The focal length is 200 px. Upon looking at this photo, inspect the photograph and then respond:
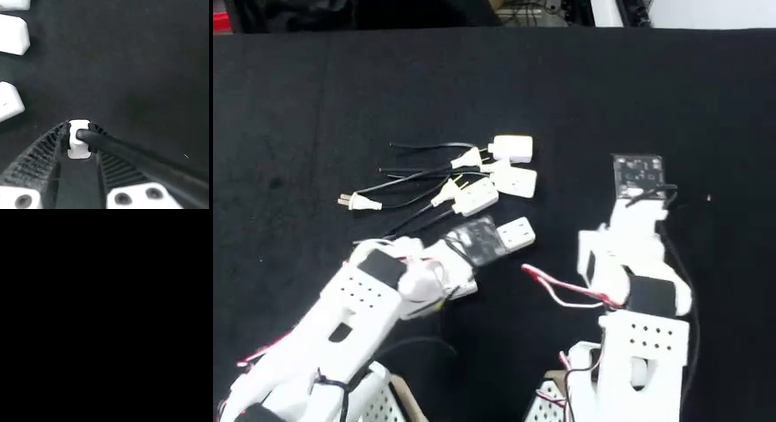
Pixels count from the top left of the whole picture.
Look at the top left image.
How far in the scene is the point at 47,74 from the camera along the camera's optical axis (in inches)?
7.88

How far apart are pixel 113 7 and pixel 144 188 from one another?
0.635ft

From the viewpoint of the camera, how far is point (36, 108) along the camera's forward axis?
0.641 ft

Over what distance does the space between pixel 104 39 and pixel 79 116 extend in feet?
0.280

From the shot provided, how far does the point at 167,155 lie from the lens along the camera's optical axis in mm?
200

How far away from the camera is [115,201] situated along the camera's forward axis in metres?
0.073

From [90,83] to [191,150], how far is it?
4.85 inches

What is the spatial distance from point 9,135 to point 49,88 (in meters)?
0.060

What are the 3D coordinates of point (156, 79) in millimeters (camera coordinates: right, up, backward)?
(54, 27, -208)

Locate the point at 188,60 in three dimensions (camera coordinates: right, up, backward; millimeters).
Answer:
(89, 46, -212)

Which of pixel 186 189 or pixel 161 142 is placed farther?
pixel 161 142

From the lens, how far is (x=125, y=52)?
0.209 m

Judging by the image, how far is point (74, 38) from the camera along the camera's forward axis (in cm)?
20.7

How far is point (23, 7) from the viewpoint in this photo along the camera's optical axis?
0.204 m

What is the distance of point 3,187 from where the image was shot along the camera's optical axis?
0.076 meters

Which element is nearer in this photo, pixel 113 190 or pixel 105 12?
pixel 113 190

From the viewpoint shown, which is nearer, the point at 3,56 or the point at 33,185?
the point at 33,185
